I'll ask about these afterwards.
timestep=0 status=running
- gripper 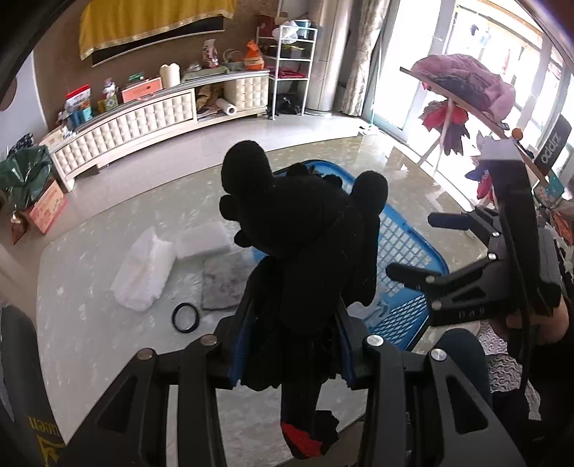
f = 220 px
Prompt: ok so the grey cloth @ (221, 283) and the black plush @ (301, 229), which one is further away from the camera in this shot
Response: The grey cloth.

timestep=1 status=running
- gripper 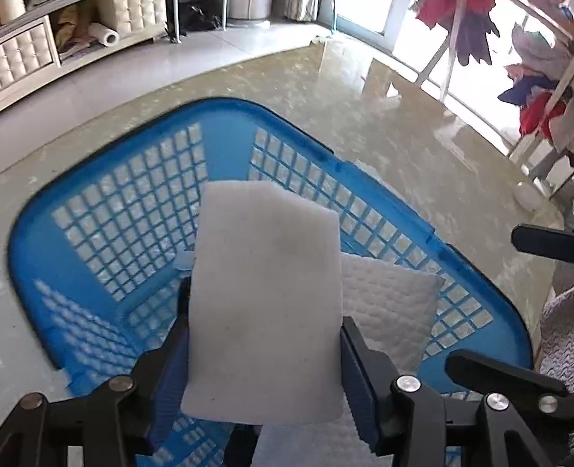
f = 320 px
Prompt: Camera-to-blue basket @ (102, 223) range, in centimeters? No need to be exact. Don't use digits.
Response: Eighteen centimetres.

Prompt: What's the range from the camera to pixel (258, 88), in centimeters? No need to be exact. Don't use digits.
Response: Forty-nine centimetres.

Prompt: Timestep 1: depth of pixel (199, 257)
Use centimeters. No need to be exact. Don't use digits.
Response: Twelve centimetres.

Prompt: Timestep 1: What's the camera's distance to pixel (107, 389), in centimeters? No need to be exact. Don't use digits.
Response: Seven centimetres.

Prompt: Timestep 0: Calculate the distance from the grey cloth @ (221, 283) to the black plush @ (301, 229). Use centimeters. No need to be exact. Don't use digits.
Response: Twenty-eight centimetres.

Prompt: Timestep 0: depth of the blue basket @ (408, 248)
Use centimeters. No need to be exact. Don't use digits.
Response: Twenty-nine centimetres.

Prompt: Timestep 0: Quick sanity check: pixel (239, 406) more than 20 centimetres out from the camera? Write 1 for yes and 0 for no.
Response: 1

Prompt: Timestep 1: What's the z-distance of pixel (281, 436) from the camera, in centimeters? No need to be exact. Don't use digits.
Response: Twelve centimetres.

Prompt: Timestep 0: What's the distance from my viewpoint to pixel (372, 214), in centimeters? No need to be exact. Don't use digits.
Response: Eleven centimetres.

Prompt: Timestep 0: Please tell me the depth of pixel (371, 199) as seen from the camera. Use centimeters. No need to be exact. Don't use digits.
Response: Ten centimetres.

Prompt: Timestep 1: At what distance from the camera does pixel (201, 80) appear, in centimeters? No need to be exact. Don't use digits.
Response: Forty-eight centimetres.

